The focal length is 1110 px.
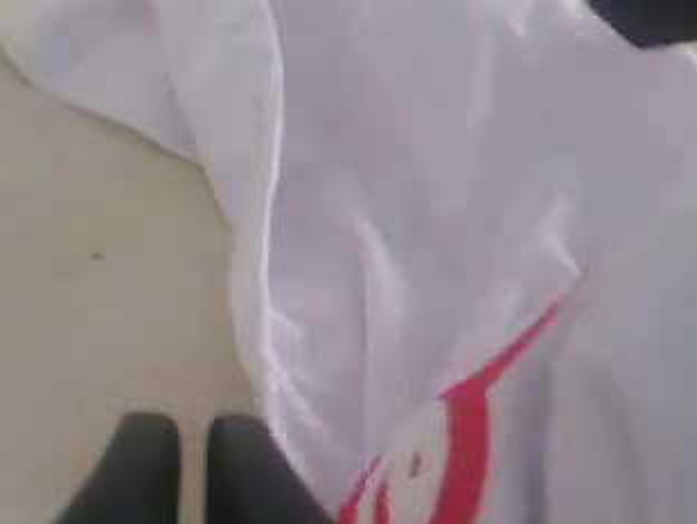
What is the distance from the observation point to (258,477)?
9.7 cm

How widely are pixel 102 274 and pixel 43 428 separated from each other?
58 millimetres

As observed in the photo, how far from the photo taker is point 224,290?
0.363 meters

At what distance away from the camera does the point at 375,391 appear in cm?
34.6

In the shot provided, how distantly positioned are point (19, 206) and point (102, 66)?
7.5cm

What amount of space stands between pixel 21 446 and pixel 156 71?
0.161m

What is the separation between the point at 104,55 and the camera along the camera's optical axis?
0.409m

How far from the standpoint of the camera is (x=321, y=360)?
35.2 centimetres

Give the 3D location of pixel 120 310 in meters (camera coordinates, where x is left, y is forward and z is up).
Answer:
(0.072, 0.346, -0.015)

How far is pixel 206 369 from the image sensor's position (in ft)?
1.126

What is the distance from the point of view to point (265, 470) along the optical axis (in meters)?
0.100

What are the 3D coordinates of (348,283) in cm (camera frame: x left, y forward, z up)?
(0.0, 37.1, -0.7)

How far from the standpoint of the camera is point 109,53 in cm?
41.0

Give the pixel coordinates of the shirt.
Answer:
(440,199)
